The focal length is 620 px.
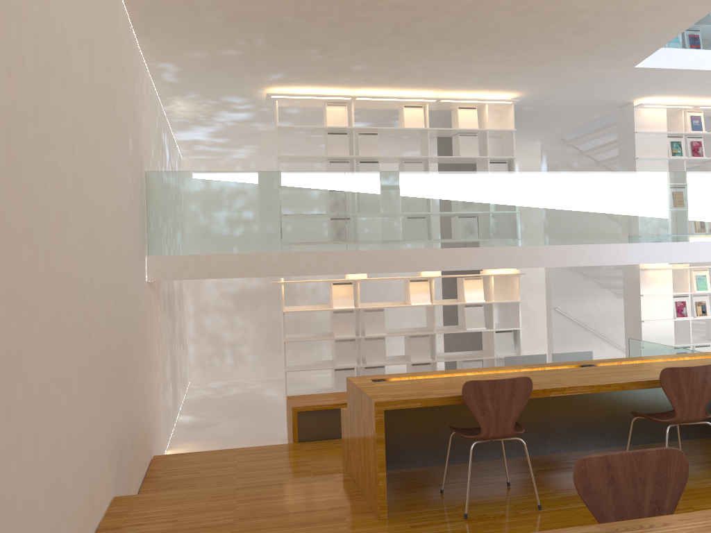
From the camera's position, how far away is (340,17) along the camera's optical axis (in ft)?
16.6

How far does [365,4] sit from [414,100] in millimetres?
2369

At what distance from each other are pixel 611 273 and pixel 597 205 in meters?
4.14

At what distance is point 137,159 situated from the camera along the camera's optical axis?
5072 millimetres

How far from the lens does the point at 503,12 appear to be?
5.12 meters

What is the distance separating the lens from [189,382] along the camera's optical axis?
10628 millimetres

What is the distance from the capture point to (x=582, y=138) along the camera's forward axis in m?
9.51

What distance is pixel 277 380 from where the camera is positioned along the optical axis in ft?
34.8

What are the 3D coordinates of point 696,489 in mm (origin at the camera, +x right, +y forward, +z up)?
(1888, 3407, -1235)

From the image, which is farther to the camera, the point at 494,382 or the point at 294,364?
the point at 294,364

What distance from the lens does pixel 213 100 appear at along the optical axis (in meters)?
7.15

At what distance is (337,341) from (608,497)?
5529 millimetres

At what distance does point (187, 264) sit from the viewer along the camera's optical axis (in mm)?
5491

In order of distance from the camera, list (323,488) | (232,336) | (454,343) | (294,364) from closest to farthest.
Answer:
(323,488)
(294,364)
(454,343)
(232,336)

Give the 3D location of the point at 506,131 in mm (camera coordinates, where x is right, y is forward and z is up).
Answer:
(1825, 7440, 1632)

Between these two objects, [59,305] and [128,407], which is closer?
[59,305]

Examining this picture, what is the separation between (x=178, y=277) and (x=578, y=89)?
16.4 feet

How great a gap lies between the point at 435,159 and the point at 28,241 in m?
5.65

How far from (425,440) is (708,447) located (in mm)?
1943

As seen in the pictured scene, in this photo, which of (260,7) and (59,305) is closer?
(59,305)

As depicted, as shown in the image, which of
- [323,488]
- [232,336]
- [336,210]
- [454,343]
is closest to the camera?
[323,488]

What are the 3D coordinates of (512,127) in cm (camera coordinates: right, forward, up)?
(190, 747, 169)

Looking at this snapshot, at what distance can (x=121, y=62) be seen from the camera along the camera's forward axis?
4.45 metres
